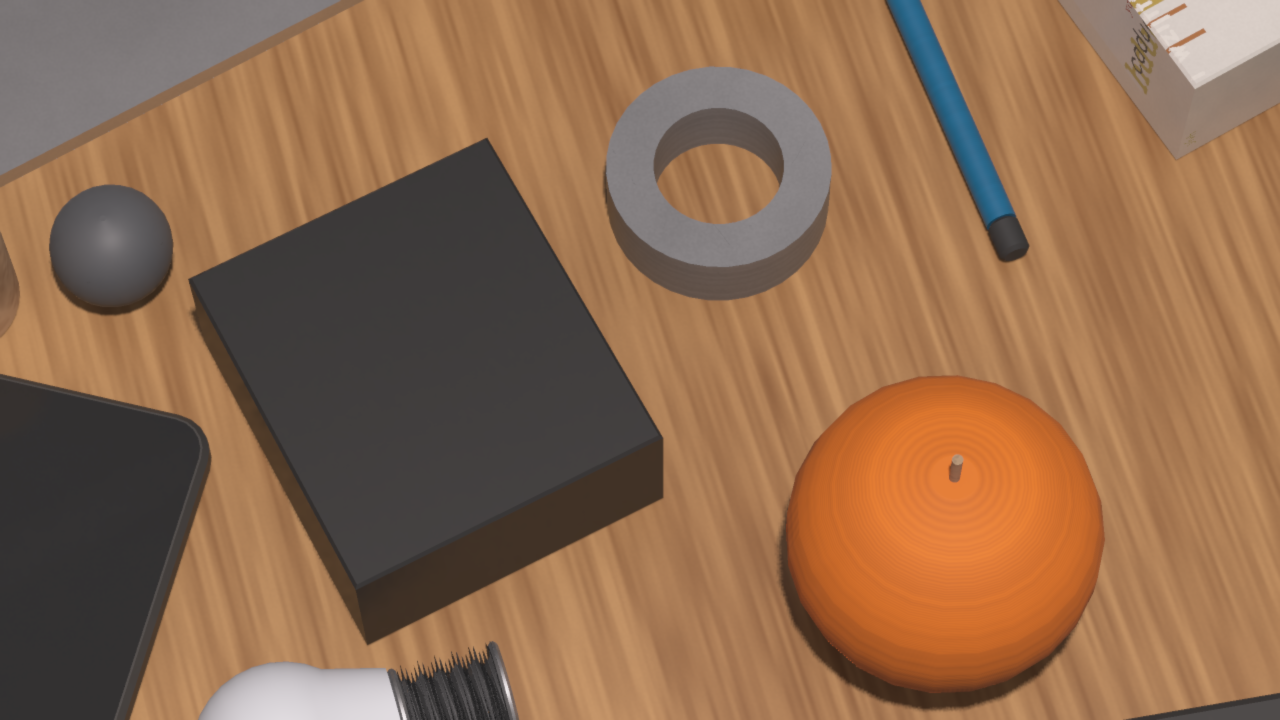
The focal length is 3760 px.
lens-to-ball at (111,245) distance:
900 mm
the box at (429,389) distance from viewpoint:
874 mm
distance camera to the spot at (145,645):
881 mm
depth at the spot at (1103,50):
947 mm
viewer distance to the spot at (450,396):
873 mm
